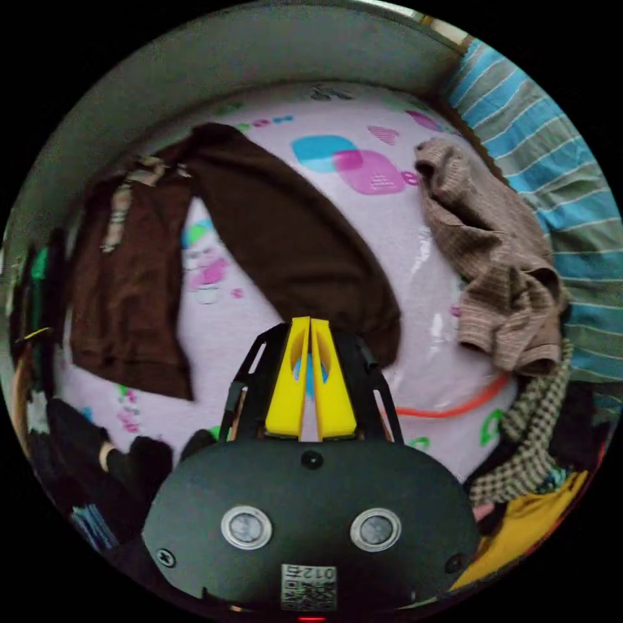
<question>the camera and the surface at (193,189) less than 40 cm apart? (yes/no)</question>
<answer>yes</answer>
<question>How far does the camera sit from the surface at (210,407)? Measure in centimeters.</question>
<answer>21 cm or so.</answer>
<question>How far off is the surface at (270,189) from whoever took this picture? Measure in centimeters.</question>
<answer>The depth is 24 cm.</answer>
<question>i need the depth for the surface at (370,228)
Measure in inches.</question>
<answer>Around 10 in.</answer>
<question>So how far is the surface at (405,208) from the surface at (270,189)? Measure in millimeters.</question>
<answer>~226 mm</answer>
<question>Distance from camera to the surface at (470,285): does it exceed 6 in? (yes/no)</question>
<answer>yes</answer>
